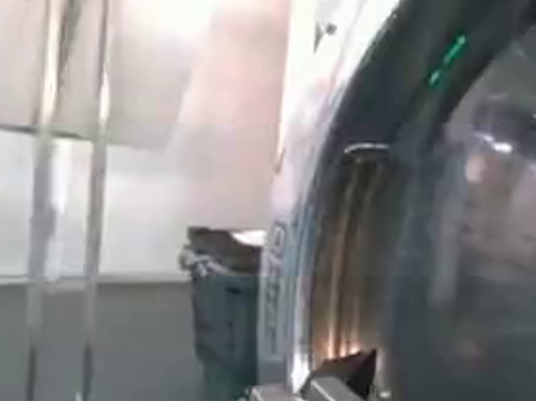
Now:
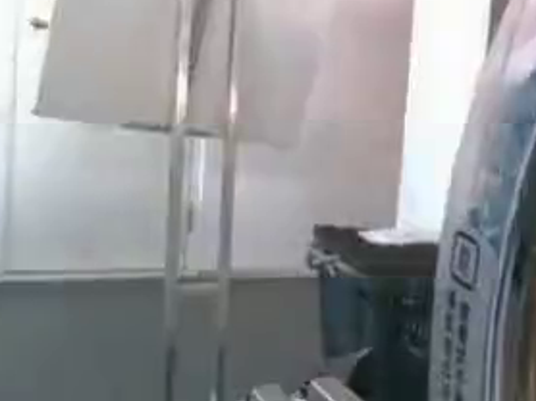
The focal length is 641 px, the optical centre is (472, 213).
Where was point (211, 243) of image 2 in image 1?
[77, 247]
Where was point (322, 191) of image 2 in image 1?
[197, 194]
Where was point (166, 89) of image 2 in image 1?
[32, 91]
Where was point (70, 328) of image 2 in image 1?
out of view
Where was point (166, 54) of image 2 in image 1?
[32, 56]
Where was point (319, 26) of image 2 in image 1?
[192, 33]
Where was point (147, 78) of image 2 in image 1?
[11, 78]
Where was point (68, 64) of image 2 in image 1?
out of view
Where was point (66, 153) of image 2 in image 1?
out of view
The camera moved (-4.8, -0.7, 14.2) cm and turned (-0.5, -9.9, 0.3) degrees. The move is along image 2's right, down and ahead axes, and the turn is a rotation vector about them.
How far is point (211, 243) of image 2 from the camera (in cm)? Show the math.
Match in image 1: (77, 247)
Lens distortion: small
Corrected for the turn = (77, 247) rotated by (0.5, 9.9, -0.3) degrees = (217, 240)
Parallax in x = 217 - 211 = 6 px, too small to triangulate
Depth ≈ 292.3 cm
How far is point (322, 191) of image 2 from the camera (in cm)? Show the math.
Match in image 1: (197, 194)
Lens distortion: small
Corrected for the turn = (197, 194) rotated by (0.5, 9.9, -0.3) degrees = (320, 191)
Parallax in x = 320 - 322 = -2 px, too small to triangulate
Depth ≈ 325.0 cm
